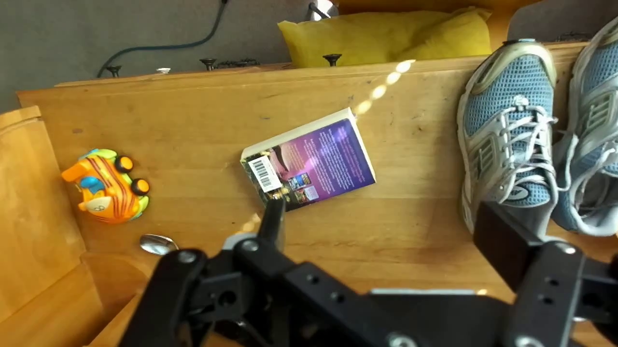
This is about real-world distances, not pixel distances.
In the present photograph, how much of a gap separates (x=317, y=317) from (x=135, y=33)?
1.446m

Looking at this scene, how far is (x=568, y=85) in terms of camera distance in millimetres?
443

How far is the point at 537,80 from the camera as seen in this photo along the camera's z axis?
1.304ft

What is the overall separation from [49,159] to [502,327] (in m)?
0.698

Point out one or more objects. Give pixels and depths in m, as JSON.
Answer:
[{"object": "purple paperback book", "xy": [314, 159], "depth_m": 0.493}, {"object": "orange toy car", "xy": [108, 186], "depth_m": 0.539}, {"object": "spoon", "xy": [159, 244], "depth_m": 0.607}, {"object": "wooden desk", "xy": [411, 241], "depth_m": 0.550}]

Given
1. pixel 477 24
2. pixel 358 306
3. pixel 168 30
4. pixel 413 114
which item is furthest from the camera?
pixel 168 30

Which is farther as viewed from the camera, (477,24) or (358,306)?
(477,24)

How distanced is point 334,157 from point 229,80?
188 millimetres

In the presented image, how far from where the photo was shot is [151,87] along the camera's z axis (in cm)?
53.0

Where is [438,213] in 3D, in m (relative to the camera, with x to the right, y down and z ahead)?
(0.189, 0.058, 0.528)

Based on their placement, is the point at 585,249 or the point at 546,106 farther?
the point at 585,249

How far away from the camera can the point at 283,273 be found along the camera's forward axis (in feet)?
0.314

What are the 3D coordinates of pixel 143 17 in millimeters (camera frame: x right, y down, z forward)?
(-590, -553, 1241)

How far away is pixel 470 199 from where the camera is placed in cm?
46.7

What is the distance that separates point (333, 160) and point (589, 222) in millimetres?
325

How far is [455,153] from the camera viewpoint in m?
0.494

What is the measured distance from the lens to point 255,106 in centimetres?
51.1

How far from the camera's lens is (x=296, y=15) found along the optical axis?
1159 millimetres
